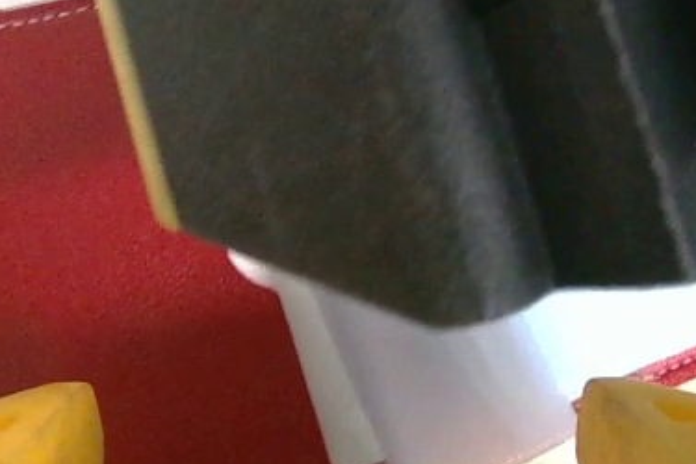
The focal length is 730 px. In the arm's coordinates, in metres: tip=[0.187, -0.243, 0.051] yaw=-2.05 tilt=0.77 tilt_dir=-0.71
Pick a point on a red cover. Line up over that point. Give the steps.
Red cover: pixel (47, 277)
Spot straight below the gripper: (301, 401)
Gap right in the image: about -0.045 m
Gap up in the image: about 0.022 m
Image right, in the arm's axes = (cos(yaw), sin(yaw)) = (cos(-2.05), sin(-2.05)) = (-0.461, -0.887)
Image up, in the arm's axes = (-sin(yaw), cos(yaw)) = (0.887, -0.461)
Move = gap right * image right + gap up * image up = -0.045 * (-0.461, -0.887) + 0.022 * (0.887, -0.461) = (0.040, 0.030) m
New position = tip + move = (0.187, -0.243) + (0.040, 0.030) = (0.227, -0.213) m
Distance to move = sqrt(0.040^2 + 0.030^2) = 0.050 m
Already lined up (within 0.02 m)? 0.050 >= 0.02, so no
